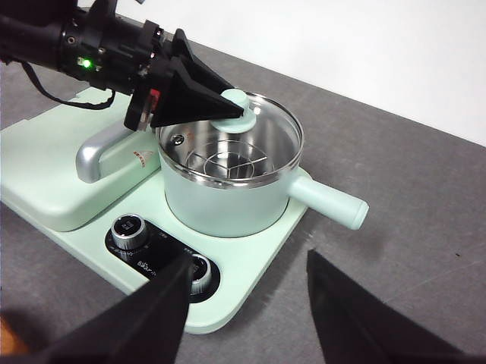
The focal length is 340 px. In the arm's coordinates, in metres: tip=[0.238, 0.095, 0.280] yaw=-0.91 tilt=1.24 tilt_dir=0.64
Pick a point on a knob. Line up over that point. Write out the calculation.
Knob: pixel (129, 227)
Going straight down, the gripper lands: below the picture
Gap right in the picture: about -0.113 m
Gap up in the picture: about 0.159 m
Picture right, in the arm's axes = (cos(yaw), sin(yaw)) = (cos(-0.91), sin(-0.91)) = (0.614, -0.790)
Picture up, in the arm's axes = (-sin(yaw), cos(yaw)) = (0.790, 0.614)
Move = gap right * picture right + gap up * picture up = -0.113 * (0.614, -0.790) + 0.159 * (0.790, 0.614) = (0.056, 0.187) m
Target = tip + move = (0.238, 0.095) + (0.056, 0.187) = (0.294, 0.282) m
Distance to move = sqrt(0.056^2 + 0.187^2) = 0.195 m
Lined up already (within 0.02 m)? 0.195 >= 0.02, so no
